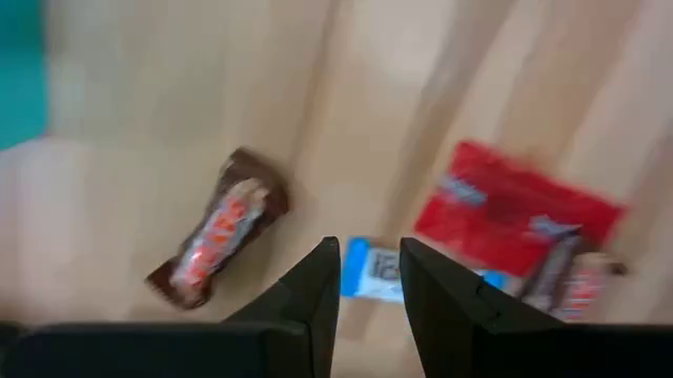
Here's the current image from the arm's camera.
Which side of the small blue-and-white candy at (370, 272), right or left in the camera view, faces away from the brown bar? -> right
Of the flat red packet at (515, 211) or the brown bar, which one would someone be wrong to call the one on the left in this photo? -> the flat red packet
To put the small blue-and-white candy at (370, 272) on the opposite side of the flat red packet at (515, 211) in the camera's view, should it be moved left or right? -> right
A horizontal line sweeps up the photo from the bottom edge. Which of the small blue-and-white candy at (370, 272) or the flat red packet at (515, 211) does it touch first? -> the small blue-and-white candy
